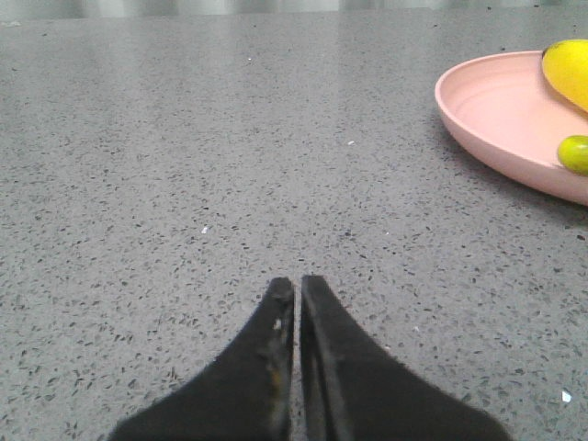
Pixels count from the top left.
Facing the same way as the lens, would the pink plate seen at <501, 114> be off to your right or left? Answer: right
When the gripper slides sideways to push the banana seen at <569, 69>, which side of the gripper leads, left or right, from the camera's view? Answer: right
